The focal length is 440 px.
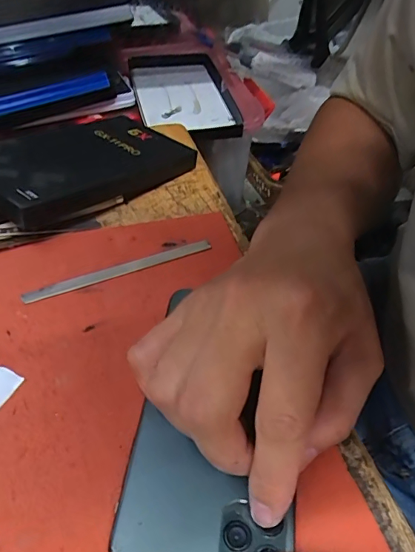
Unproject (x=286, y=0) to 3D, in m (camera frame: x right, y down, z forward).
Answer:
(0.188, -0.658, 1.119)

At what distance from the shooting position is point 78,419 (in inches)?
8.46

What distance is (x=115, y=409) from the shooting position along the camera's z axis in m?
0.22

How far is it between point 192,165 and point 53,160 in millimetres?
116

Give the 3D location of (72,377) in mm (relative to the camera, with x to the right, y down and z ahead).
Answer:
(-73, 55, 233)

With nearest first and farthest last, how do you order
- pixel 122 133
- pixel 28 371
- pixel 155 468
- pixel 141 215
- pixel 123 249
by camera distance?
pixel 155 468
pixel 28 371
pixel 123 249
pixel 141 215
pixel 122 133

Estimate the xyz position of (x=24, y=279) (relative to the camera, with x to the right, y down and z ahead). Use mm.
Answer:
(-118, 3, 282)

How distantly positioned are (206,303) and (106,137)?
0.786ft

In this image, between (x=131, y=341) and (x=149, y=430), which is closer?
(x=149, y=430)

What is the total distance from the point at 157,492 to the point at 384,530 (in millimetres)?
104

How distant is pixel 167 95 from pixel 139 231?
0.27 m

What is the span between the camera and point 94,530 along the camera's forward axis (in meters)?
0.18

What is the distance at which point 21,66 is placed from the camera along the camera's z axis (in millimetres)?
490

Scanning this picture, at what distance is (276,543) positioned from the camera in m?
0.17

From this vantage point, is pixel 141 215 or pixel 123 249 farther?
pixel 141 215

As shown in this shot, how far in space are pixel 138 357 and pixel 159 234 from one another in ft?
0.45

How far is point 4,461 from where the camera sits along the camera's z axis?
19.8 cm

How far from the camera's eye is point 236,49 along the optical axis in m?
0.65

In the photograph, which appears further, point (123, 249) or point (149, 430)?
point (123, 249)

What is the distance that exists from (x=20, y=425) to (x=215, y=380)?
11.3cm

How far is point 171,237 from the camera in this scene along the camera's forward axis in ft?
1.04

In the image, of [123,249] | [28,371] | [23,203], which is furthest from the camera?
[123,249]

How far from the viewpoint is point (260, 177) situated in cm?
61.9
